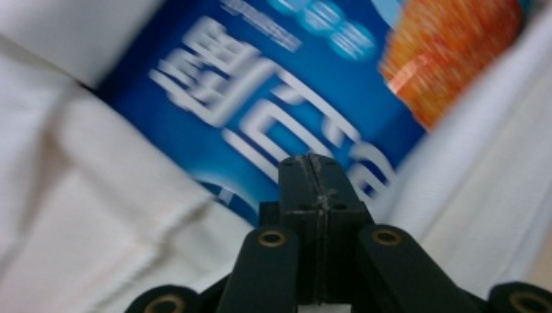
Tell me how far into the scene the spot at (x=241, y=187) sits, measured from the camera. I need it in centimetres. 12.3cm
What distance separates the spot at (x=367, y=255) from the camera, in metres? 0.066m
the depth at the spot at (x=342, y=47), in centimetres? 13.2cm
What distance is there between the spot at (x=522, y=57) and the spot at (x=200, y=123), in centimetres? 11.9cm
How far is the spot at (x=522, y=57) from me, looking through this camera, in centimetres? 12.0cm
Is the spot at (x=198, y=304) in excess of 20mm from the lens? Yes
